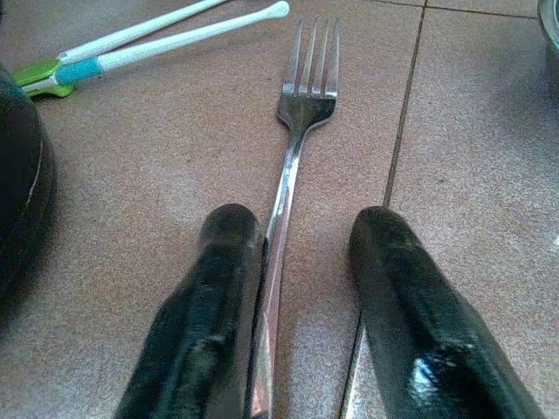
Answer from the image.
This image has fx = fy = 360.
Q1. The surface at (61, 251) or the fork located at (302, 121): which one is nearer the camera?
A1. It's the surface at (61, 251).

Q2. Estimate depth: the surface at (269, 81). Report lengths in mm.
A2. It's about 162 mm away.

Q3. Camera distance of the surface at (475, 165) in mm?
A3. About 126 mm.

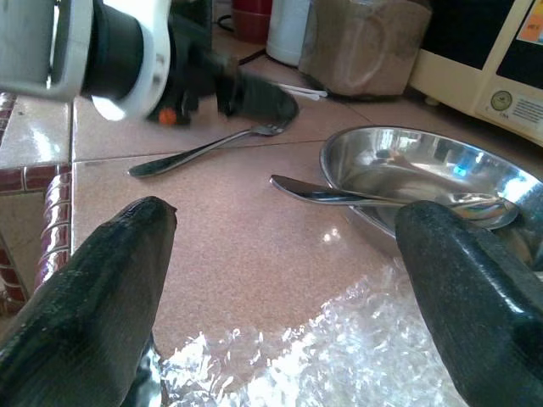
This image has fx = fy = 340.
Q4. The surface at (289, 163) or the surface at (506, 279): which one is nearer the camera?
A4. It's the surface at (506, 279).

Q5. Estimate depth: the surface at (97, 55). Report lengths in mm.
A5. It's about 158 mm away.

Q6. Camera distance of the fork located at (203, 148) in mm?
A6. About 270 mm.

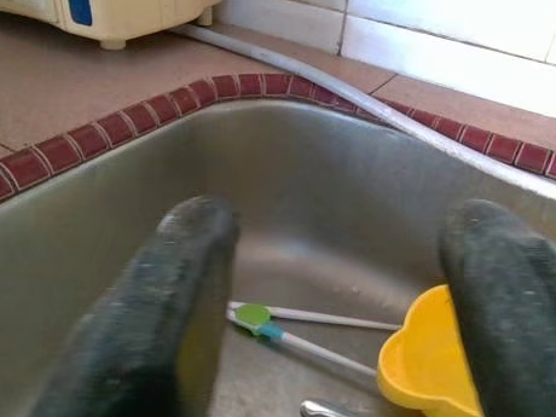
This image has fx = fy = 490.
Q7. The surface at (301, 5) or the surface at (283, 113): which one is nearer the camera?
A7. It's the surface at (283, 113).

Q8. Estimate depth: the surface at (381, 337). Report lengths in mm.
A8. It's about 359 mm away.

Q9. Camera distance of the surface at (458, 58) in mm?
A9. About 371 mm.

